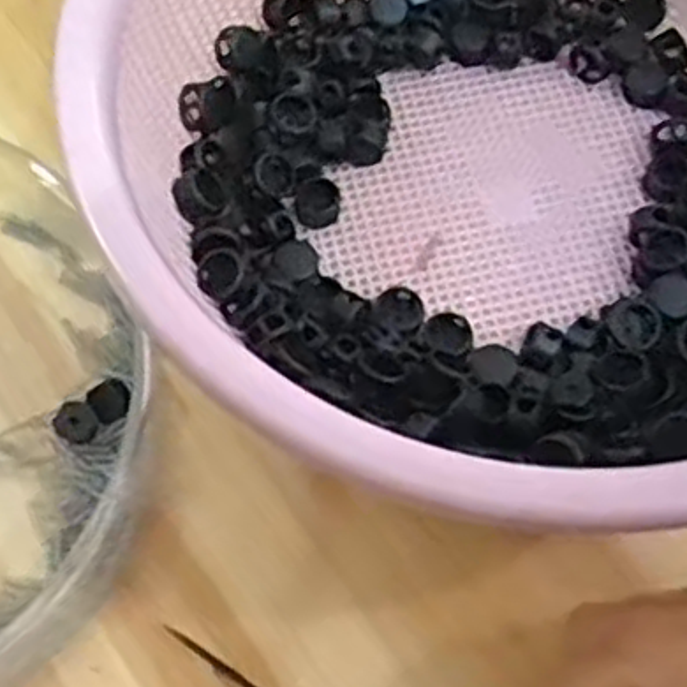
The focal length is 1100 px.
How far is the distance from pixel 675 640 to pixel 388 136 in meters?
0.213

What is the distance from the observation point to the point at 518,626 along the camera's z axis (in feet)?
1.135

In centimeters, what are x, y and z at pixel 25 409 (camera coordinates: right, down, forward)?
(-11.0, 2.2, 37.7)

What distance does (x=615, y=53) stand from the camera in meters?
0.420

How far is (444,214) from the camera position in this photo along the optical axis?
0.403 metres

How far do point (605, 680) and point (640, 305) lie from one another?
129mm

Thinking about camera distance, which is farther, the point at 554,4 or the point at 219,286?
the point at 554,4

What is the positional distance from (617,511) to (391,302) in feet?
0.447

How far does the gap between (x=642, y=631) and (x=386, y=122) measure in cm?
21.1

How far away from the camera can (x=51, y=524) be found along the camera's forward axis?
0.352 metres

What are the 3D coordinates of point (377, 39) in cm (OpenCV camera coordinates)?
(1.3, -11.8, 42.1)

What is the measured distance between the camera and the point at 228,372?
27.0 centimetres

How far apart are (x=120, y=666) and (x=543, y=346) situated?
0.170 metres

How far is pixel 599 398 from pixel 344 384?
0.080 m

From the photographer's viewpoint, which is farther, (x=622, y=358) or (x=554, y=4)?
(x=554, y=4)

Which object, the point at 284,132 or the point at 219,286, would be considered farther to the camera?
the point at 284,132

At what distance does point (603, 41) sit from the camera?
1.379 feet

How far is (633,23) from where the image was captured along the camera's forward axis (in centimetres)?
42.3

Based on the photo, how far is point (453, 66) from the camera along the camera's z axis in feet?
1.393

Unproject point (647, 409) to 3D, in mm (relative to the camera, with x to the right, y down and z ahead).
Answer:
(93, 20, 341)

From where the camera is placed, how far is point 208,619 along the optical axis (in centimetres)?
35.0
